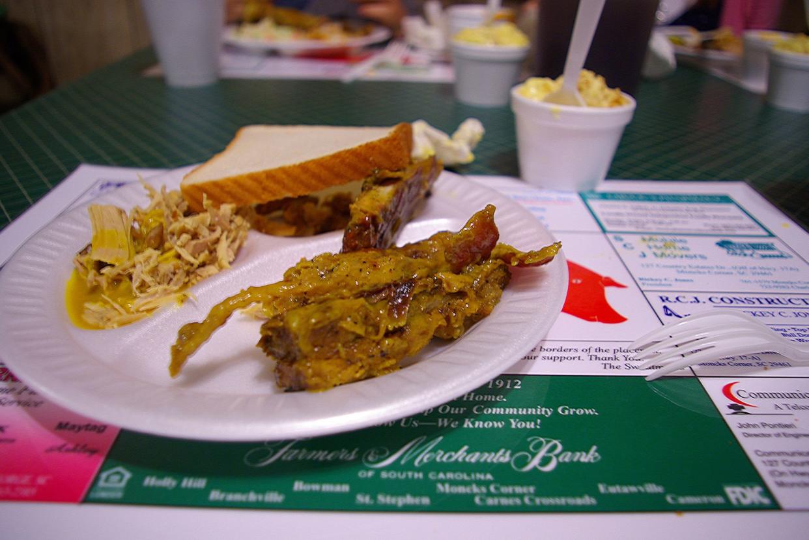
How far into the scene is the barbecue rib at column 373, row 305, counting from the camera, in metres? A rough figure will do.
0.22 m.
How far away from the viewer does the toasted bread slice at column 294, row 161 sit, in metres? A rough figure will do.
0.31 m.
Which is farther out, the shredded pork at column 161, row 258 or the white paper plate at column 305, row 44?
The white paper plate.
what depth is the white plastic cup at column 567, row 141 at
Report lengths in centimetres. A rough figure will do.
37 cm.
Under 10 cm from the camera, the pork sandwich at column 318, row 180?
No.
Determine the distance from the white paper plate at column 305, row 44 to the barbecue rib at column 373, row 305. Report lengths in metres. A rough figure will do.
0.52 m.
